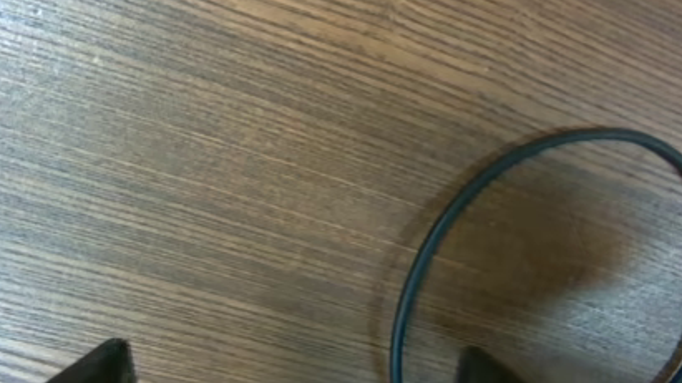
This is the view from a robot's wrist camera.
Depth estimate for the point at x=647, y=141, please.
About 7.7 inches.
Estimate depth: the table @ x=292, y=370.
About 7.4 inches.
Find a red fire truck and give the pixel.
Can't see any red fire truck.
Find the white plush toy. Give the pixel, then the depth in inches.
Can't see any white plush toy.
